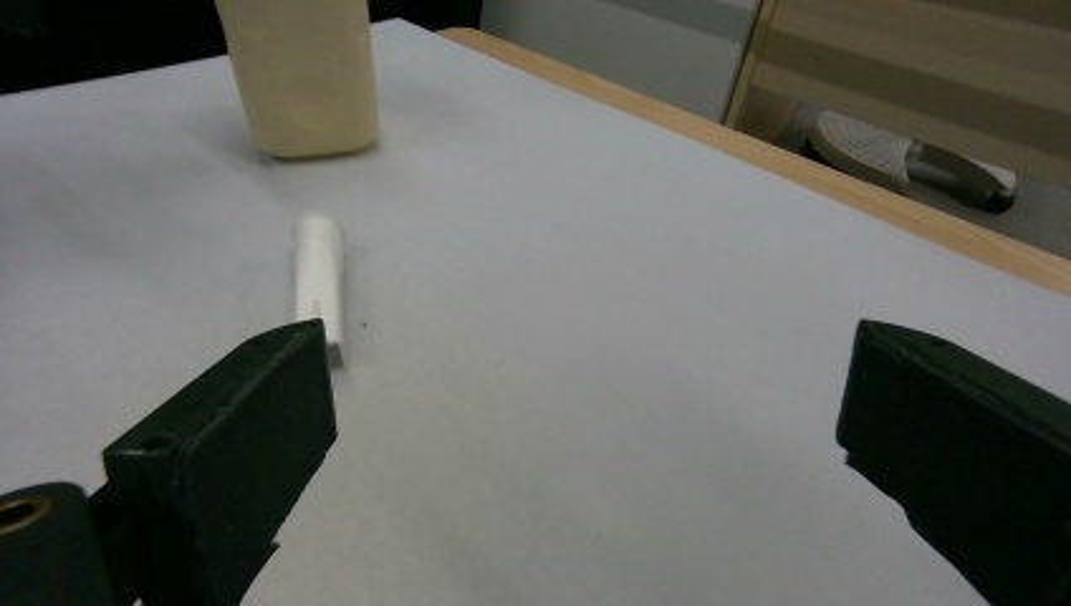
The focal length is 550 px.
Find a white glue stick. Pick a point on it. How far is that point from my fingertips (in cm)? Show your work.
Where the fingertips would meet: at (578, 334), depth ≈ 11.2 cm
White glue stick: at (317, 233), depth ≈ 27.2 cm
Ahead = object depth − fingertip depth = 27.2 − 11.2 = 16.0 cm
Right of the fingertips ≈ -11.7 cm
Down from the fingertips ≈ -4.1 cm
Straight-line distance = √(ahead² + right² + down²) = √(16.0² + (-11.7)² + (-4.1)²) = 20.2 cm
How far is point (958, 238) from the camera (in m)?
0.398
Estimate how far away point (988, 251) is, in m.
0.389
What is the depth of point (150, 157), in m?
0.359
